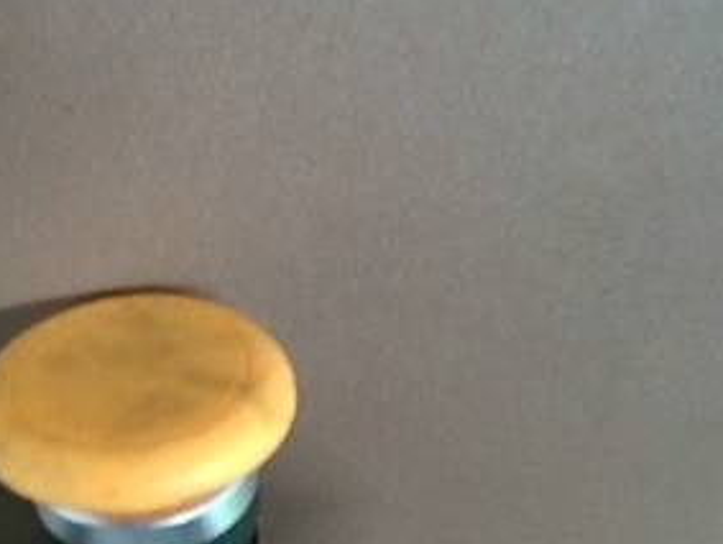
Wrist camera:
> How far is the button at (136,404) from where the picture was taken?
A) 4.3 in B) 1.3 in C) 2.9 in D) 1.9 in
A) 4.3 in
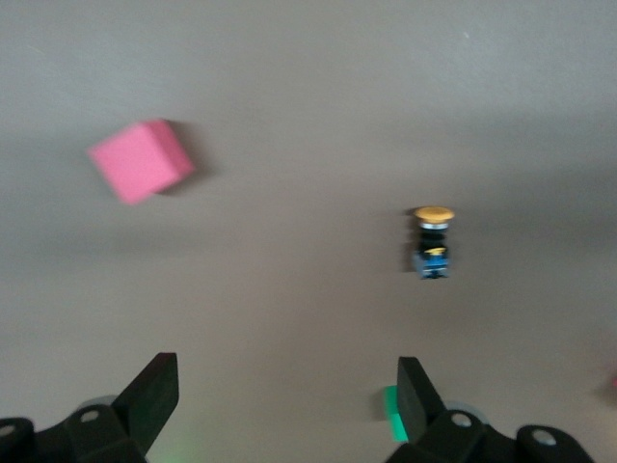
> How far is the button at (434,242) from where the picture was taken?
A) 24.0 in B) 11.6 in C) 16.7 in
C) 16.7 in
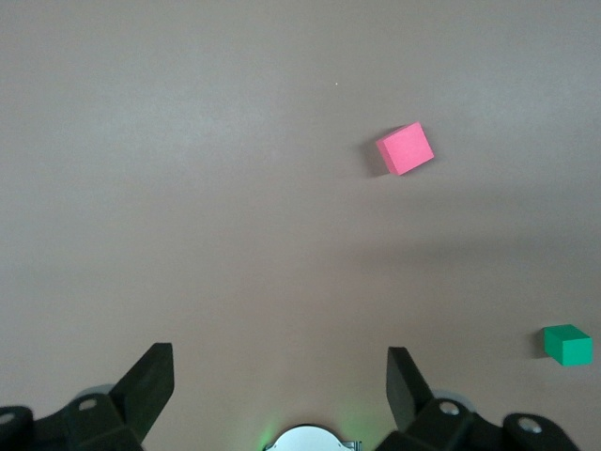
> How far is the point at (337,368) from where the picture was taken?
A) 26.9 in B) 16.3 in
A) 26.9 in
